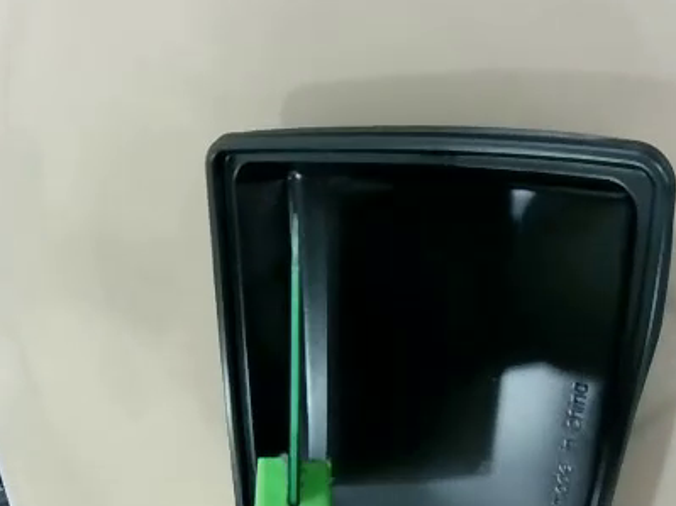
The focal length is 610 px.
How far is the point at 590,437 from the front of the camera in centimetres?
16.3

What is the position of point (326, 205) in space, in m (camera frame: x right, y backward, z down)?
(-0.004, -0.205, -0.016)

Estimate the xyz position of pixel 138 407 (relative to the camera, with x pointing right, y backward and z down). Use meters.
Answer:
(-0.107, -0.303, 0.081)

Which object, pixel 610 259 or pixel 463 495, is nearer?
pixel 610 259

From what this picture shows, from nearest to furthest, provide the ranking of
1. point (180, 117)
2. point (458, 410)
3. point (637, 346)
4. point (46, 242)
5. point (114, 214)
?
point (637, 346) < point (458, 410) < point (180, 117) < point (114, 214) < point (46, 242)

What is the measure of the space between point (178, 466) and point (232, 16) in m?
0.219

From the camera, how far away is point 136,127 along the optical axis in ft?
0.855

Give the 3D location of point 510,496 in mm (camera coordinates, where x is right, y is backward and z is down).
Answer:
(58, -182, 78)

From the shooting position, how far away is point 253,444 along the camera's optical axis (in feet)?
0.694

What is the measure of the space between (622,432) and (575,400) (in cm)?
3.6

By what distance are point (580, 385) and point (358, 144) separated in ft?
0.302

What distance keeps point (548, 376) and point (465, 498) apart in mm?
56

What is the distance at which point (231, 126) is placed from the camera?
22.7cm

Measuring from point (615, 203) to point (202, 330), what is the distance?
0.589 feet

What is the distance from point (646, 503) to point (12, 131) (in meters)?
0.376

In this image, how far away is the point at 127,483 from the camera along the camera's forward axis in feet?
1.075

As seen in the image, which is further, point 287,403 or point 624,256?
point 287,403

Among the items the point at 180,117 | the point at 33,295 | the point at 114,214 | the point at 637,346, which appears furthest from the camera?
the point at 33,295

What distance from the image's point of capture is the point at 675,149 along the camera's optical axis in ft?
0.459

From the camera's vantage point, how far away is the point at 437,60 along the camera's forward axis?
17.5cm

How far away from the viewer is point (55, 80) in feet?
0.964

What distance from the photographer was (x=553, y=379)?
0.169 metres
